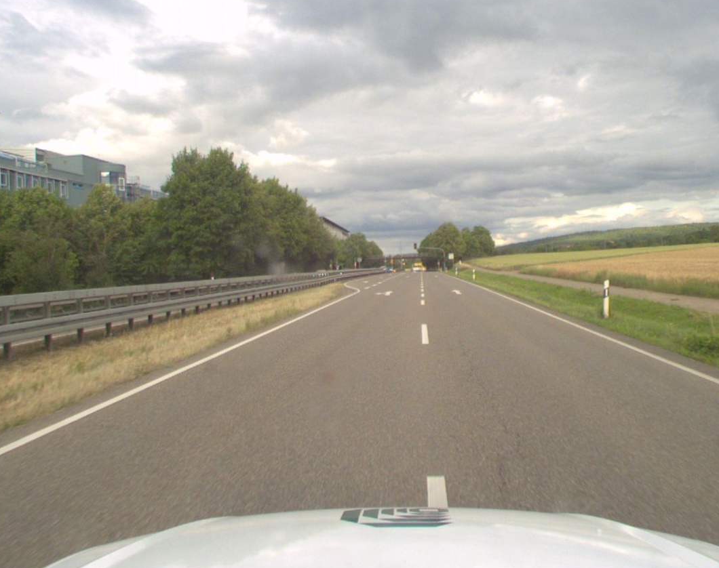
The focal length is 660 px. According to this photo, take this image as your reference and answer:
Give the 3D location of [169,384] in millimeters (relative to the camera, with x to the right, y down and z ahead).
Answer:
(-2426, 1271, 8638)

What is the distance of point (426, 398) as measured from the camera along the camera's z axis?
7348 millimetres

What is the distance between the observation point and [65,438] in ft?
19.8

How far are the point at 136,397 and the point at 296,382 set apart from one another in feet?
6.36

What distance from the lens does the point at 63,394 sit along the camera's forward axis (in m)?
7.98

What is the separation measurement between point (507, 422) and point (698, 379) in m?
3.41

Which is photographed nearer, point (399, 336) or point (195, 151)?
point (399, 336)

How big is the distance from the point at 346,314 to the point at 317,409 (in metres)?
13.2

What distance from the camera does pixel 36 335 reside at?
12498mm

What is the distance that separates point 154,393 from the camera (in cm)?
797

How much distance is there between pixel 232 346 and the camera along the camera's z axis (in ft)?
41.3

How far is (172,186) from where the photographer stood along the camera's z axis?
5892cm

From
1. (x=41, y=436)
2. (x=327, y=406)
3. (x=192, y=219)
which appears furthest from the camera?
(x=192, y=219)

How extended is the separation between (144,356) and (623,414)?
7.97 meters

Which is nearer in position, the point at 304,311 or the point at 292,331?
the point at 292,331

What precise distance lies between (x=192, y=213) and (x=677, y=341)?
50437 mm

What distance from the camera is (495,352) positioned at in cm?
1098

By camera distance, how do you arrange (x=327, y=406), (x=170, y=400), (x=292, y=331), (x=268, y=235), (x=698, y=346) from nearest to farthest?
(x=327, y=406) < (x=170, y=400) < (x=698, y=346) < (x=292, y=331) < (x=268, y=235)

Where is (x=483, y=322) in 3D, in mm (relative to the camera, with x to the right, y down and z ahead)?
(3142, 935, 16524)

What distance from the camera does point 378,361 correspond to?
10.3 metres

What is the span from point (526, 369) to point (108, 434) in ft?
18.0

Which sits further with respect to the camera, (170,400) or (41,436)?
(170,400)

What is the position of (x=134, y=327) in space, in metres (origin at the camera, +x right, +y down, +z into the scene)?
(-5.90, 1.11, 17.69)
